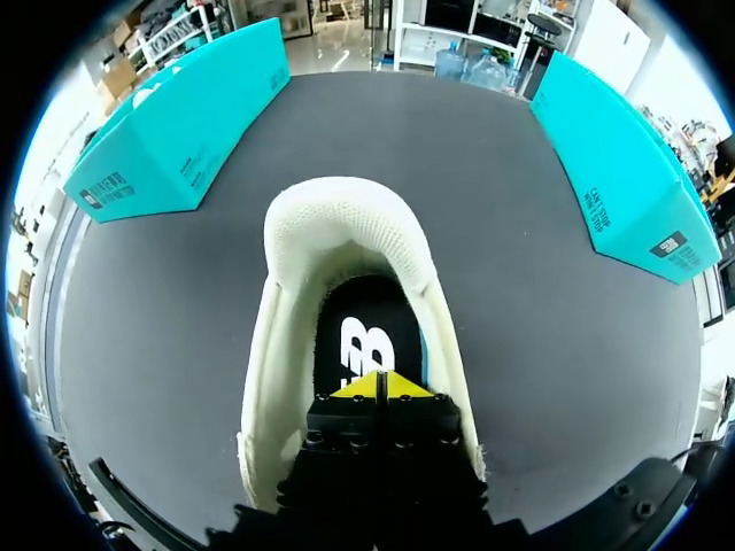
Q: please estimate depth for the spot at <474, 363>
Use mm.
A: Looks like 153 mm.
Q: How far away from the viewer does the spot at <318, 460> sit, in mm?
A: About 56 mm.
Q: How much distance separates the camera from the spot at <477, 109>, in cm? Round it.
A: It's 26 cm away.
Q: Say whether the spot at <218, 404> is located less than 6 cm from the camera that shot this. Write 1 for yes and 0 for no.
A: 0
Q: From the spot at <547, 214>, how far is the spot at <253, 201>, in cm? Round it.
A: I get 29 cm.
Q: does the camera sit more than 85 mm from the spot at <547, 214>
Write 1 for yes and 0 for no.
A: 1
